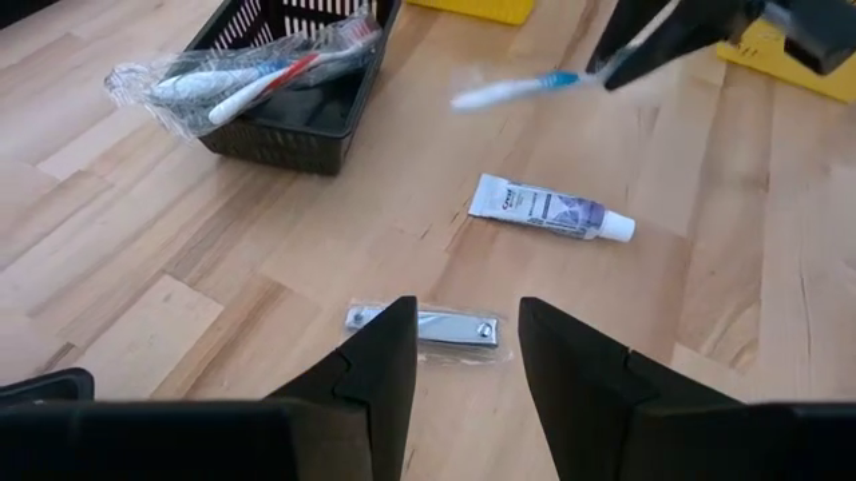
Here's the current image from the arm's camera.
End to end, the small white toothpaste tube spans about 0.10 meters.
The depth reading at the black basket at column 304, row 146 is 0.25 meters.
